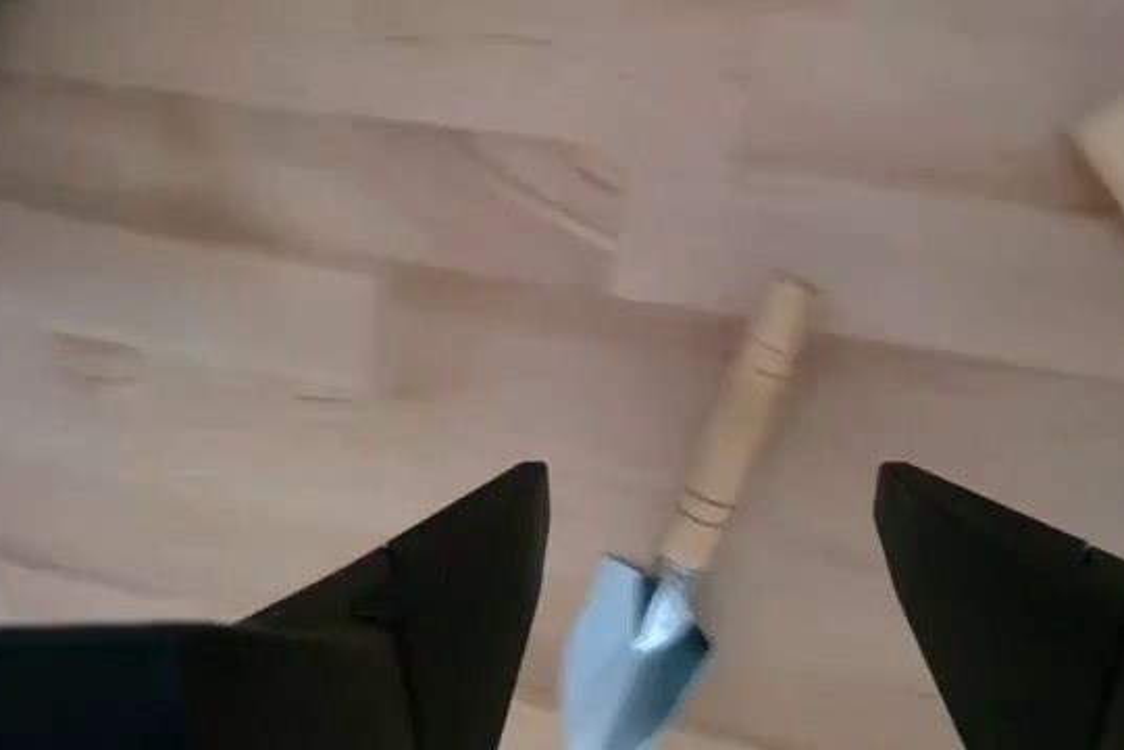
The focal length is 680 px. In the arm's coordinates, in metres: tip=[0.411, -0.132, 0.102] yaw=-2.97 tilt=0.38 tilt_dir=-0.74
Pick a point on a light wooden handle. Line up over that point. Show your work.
Light wooden handle: at (764, 361)
Where the gripper would land: (768, 428)
Error right in the picture ≈ -0.001 m
Error up in the picture ≈ 0.019 m
Picture right, in the arm's axes = (cos(yaw), sin(yaw)) = (cos(-2.97), sin(-2.97)) = (-0.985, -0.171)
Picture up, in the arm's axes = (-sin(yaw), cos(yaw)) = (0.171, -0.985)
Move = error right * picture right + error up * picture up = -0.001 * (-0.985, -0.171) + 0.019 * (0.171, -0.985) = (0.004, -0.019) m
Target = tip + move = (0.411, -0.132) + (0.004, -0.019) = (0.415, -0.151) m
Length of the move = sqrt(0.004^2 + (-0.019)^2) = 0.019 m
Lined up to begin with (within 0.02 m)? 0.019 < 0.02, so yes
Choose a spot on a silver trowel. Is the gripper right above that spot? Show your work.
Silver trowel: at (640, 646)
Where the gripper would land: (768, 428)
Error right in the picture ≈ -0.041 m
Error up in the picture ≈ -0.073 m
Picture right, in the arm's axes = (cos(yaw), sin(yaw)) = (cos(-2.97), sin(-2.97)) = (-0.985, -0.171)
Picture up, in the arm's axes = (-sin(yaw), cos(yaw)) = (0.171, -0.985)
Move = error right * picture right + error up * picture up = -0.041 * (-0.985, -0.171) + (-0.073) * (0.171, -0.985) = (0.028, 0.079) m
Target = tip + move = (0.411, -0.132) + (0.028, 0.079) = (0.439, -0.053) m
Length of the move = sqrt(0.028^2 + 0.079^2) = 0.084 m
Lined up (within 0.02 m)? 0.084 >= 0.02, so no
